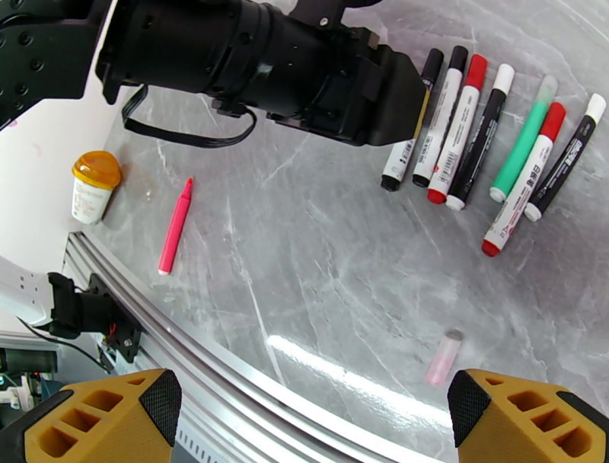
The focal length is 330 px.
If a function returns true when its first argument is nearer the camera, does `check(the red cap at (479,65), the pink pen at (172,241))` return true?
yes
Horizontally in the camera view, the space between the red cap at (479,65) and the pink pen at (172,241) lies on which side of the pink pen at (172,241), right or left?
right
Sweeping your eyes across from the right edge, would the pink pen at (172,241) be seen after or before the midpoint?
after
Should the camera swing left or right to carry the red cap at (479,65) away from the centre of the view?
left
